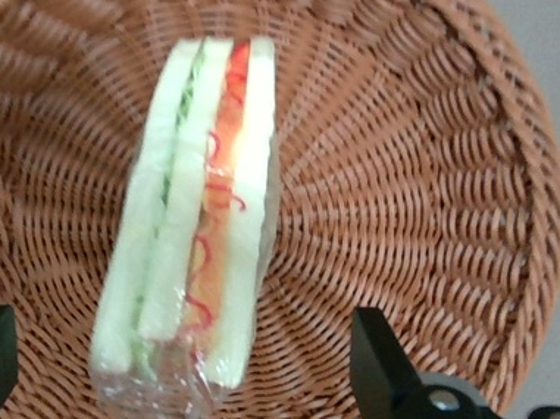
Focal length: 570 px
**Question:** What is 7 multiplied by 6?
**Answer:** 42

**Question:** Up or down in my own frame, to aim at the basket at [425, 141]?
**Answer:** up

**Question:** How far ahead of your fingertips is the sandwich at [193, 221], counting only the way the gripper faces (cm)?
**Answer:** 3.5

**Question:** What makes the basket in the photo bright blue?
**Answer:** It isn't blue; it's brown.

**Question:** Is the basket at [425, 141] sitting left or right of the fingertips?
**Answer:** right

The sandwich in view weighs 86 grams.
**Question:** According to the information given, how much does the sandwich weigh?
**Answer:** The sandwich weighs 86 grams.

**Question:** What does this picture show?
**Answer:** A plastic-wrapped sandwich on white bread lies in a round brown woven basket, with dark gripper parts visible at the lower edges.

